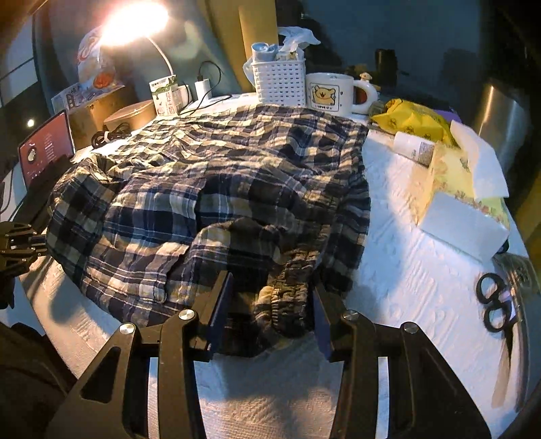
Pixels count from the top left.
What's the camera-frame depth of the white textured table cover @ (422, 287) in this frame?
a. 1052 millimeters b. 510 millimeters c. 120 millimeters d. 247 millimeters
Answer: c
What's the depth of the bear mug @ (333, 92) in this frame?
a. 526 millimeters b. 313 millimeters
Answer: b
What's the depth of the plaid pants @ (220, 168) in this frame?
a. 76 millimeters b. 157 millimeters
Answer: b
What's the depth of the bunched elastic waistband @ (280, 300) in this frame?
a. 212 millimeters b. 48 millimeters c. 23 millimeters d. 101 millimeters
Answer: d
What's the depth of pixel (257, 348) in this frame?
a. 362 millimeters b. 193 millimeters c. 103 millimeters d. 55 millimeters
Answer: c
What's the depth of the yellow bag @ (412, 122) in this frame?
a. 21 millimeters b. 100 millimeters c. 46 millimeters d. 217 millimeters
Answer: d
